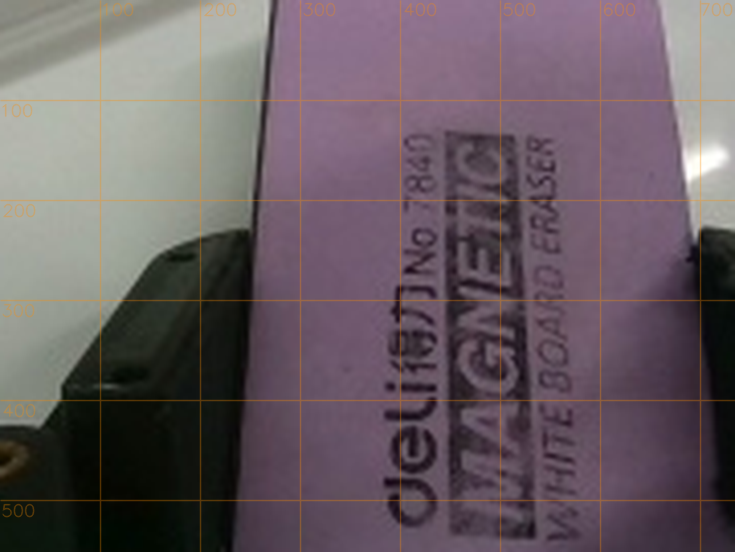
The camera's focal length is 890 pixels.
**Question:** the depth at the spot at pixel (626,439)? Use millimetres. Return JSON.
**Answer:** {"answer_mm": 83}

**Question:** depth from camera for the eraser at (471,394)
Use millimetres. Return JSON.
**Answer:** {"answer_mm": 84}

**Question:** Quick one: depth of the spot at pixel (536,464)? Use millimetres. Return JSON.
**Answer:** {"answer_mm": 81}

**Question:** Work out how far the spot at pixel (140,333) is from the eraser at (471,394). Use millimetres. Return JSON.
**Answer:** {"answer_mm": 31}

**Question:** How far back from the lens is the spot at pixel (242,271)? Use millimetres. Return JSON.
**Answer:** {"answer_mm": 90}

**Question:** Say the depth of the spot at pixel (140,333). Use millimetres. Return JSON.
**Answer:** {"answer_mm": 75}

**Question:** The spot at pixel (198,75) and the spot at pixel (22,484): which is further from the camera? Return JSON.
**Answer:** {"answer": "spot at pixel (198,75)"}

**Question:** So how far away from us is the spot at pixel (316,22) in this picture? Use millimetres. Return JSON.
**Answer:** {"answer_mm": 101}

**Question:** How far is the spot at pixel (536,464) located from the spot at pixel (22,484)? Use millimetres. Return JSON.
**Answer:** {"answer_mm": 44}

